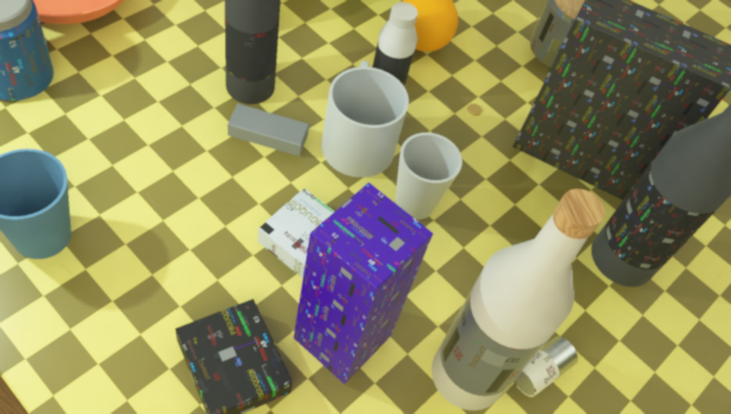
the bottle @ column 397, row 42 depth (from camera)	86.5 centimetres.
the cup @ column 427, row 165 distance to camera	84.2 centimetres.
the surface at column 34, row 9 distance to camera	80.4 centimetres.
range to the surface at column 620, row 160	86.5 centimetres.
